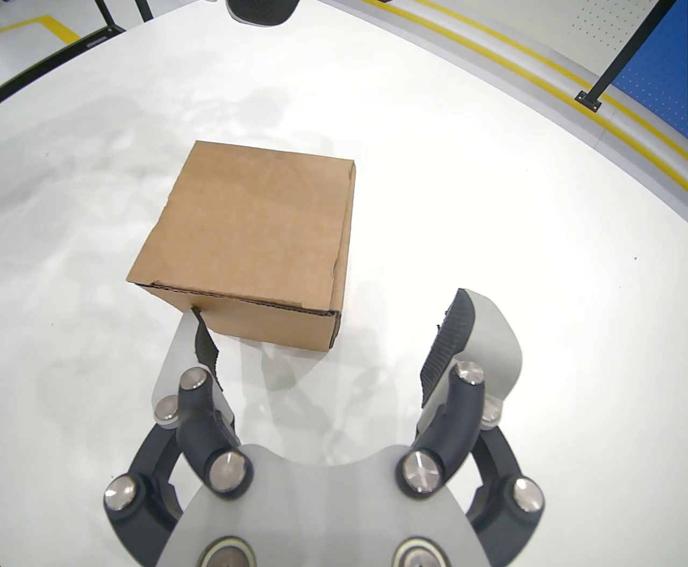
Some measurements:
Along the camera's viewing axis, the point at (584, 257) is 0.211 m out.
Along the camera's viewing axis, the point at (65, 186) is 0.222 m out.
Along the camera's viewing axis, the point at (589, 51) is 1.164 m out.
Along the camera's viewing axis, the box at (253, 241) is 0.108 m out.
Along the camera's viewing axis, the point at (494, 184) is 0.236 m out.
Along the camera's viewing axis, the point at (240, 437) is 0.158 m out.
